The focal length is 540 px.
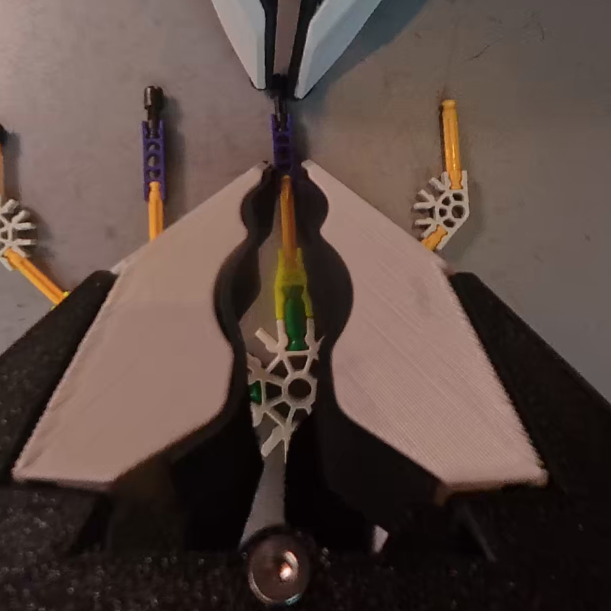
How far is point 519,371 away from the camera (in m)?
0.08

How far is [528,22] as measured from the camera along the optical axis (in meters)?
0.15

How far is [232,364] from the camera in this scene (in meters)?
0.08

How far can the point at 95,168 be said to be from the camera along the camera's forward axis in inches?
5.91

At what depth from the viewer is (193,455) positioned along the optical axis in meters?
0.07

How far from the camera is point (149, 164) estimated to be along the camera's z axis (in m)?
0.15
